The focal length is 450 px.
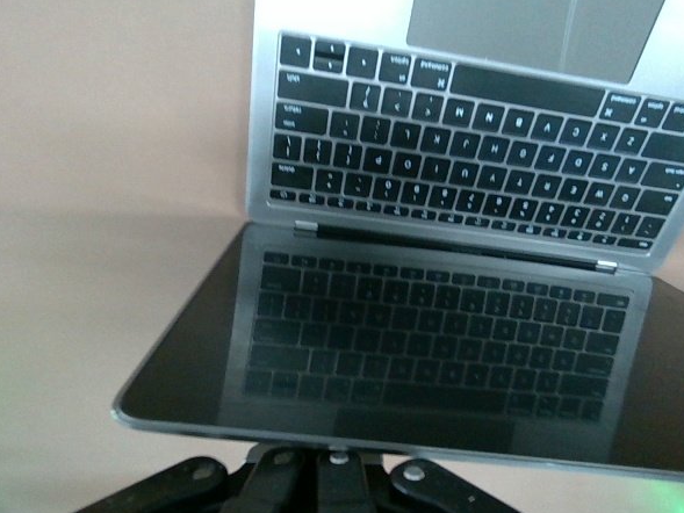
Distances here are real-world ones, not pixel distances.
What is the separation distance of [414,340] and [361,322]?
0.084ft

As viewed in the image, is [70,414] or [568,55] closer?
[568,55]

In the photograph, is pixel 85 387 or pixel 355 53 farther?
pixel 85 387

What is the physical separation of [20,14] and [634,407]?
1.170 ft

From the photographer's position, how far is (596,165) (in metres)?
0.284

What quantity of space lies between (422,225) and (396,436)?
0.605ft

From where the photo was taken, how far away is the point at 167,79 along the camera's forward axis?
0.863 ft

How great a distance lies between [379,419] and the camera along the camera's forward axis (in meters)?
0.150

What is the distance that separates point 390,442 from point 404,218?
185 mm

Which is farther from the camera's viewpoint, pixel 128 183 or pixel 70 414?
pixel 70 414

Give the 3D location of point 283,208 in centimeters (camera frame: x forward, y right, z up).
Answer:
(29.9, -3.8, 3.2)

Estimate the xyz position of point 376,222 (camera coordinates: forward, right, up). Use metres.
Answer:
(0.303, 0.024, 0.023)

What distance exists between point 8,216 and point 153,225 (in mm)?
98

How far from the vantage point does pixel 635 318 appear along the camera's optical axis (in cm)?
25.4

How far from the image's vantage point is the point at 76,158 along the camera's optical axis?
0.286 m

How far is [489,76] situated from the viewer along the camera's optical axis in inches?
10.09

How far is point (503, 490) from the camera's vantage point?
18.26 inches

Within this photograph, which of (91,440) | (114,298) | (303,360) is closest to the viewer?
(303,360)

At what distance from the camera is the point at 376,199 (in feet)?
0.967

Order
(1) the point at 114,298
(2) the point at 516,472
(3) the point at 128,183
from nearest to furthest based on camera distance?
(3) the point at 128,183
(1) the point at 114,298
(2) the point at 516,472

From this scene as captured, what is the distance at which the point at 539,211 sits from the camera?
0.986ft

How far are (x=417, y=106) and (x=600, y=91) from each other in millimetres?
109

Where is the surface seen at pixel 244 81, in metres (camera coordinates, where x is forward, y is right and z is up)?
(0.264, -0.057, 0.103)
